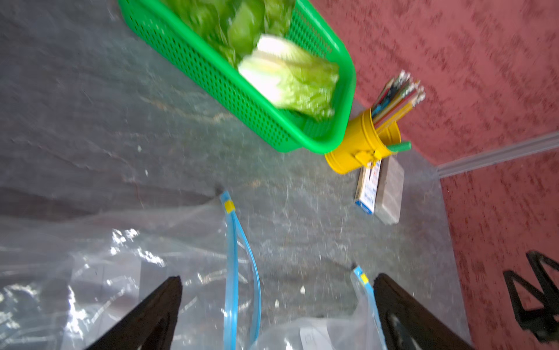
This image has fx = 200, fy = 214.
The green basket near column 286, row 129 lies ahead of the gripper tips, along the gripper axis, by 0.18 m.
To center the green basket on the tool axis, the gripper moves 0.01 m right and 0.02 m up.
